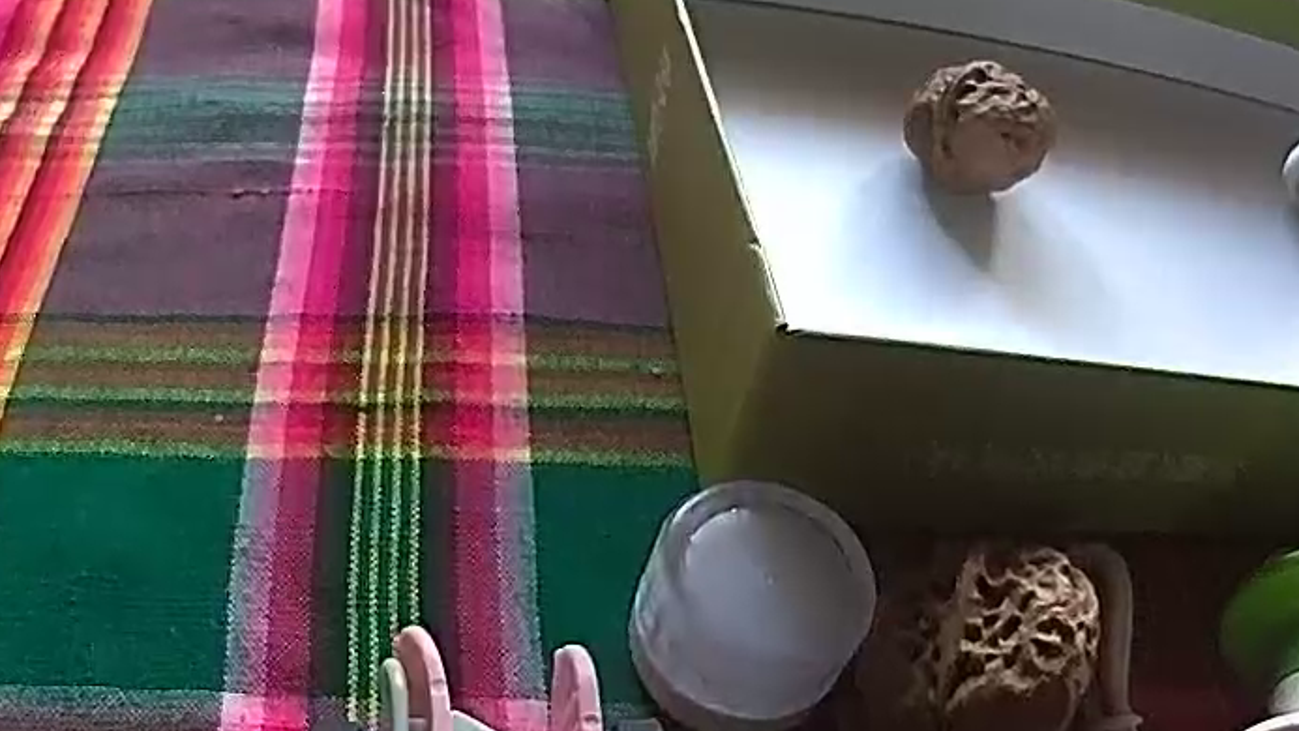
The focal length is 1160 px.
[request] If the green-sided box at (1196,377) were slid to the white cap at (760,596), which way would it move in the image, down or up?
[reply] down
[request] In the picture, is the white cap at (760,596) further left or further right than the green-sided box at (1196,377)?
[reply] left
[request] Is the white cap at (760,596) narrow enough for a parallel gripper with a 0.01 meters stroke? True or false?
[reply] False.
